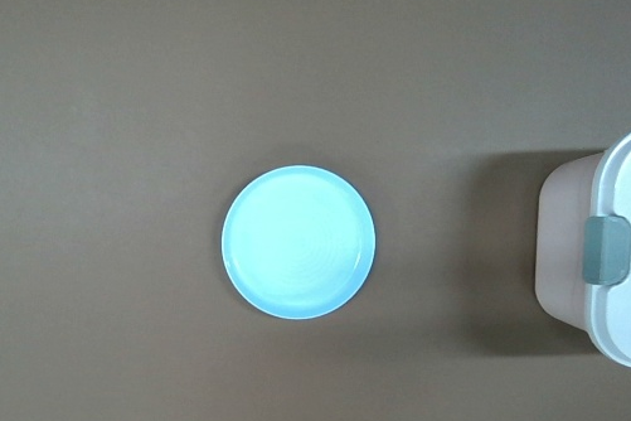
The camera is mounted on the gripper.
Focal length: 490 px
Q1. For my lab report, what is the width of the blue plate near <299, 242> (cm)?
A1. Approx. 18.7 cm

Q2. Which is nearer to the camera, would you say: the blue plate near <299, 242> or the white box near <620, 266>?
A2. The white box

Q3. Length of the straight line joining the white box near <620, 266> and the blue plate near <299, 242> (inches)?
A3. Approx. 12.8 in

